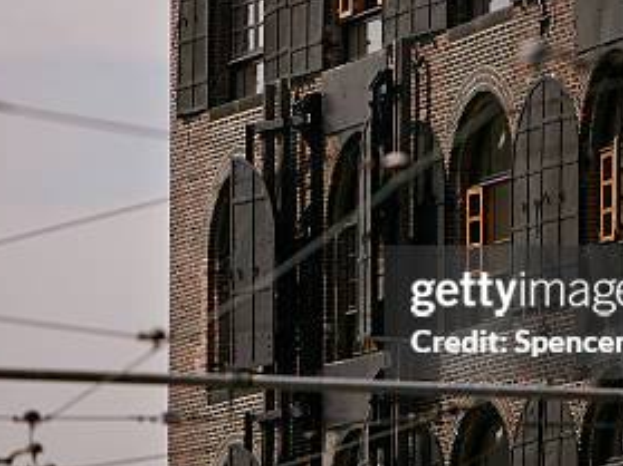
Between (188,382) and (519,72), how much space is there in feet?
62.6

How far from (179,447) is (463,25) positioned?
29.8 feet

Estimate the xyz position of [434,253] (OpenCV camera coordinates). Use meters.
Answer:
(1.49, 0.24, 51.88)

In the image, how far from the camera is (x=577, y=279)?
160ft

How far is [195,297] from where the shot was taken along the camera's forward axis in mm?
57603

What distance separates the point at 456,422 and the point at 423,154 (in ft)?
11.2

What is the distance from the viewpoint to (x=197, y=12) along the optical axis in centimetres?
5829

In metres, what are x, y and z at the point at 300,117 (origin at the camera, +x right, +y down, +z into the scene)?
(-0.14, -1.50, 55.20)

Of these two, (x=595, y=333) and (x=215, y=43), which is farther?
(x=215, y=43)

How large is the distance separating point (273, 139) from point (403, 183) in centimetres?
388

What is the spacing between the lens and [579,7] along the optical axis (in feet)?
161

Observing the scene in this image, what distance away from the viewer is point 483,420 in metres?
51.3

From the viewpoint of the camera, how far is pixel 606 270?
48.3 m

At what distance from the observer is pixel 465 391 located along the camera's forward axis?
32760mm

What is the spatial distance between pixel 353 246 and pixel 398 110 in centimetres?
193

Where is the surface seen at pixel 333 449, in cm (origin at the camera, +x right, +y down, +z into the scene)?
(28, 275, 5406)

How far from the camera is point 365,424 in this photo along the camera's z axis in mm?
53467

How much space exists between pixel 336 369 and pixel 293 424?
5.21ft

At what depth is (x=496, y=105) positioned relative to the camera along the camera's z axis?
168 feet
